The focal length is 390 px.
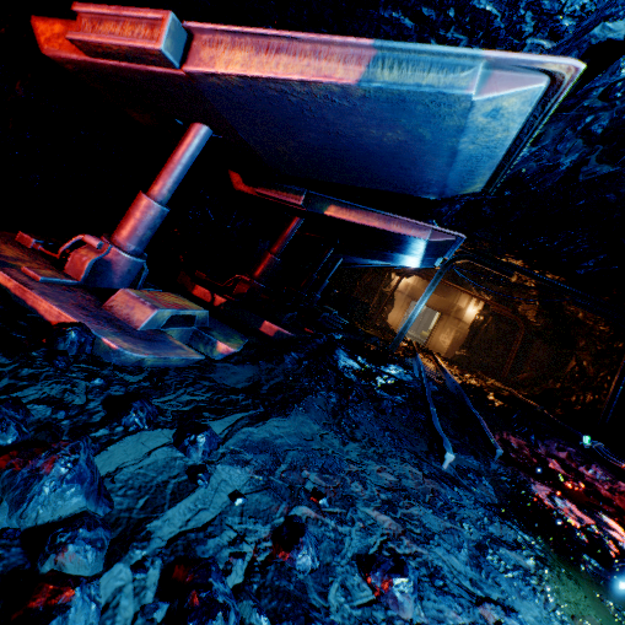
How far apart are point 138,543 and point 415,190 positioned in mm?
3016

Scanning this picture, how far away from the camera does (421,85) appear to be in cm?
178

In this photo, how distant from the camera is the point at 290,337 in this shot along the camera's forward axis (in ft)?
16.8

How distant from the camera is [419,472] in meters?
3.12

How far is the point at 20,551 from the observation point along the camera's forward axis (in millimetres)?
1043

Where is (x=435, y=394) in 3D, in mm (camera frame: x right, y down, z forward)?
(2138, 1420, 7134)

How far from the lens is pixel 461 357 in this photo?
882 inches

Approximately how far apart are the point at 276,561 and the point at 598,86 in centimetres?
407

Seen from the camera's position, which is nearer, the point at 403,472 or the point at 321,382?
the point at 403,472

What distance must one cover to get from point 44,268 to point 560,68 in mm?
3297

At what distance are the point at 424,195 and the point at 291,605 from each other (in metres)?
2.99

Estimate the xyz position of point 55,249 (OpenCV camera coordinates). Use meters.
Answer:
(-2.26, -0.56, 3.31)

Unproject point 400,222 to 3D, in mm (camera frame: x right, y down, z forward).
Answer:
(1045, -1079, 4687)

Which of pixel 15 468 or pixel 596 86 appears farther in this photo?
pixel 596 86

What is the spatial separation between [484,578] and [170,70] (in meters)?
3.24

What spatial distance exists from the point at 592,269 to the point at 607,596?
8.02 metres

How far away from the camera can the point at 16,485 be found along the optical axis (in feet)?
3.61

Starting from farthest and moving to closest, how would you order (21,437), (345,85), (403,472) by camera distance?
(403,472) → (345,85) → (21,437)

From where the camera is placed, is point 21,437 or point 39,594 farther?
point 21,437

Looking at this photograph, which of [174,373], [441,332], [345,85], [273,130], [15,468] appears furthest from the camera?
[441,332]

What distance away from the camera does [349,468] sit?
2.58 metres

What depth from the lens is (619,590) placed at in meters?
3.13

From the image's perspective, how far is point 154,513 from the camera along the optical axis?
1.39m
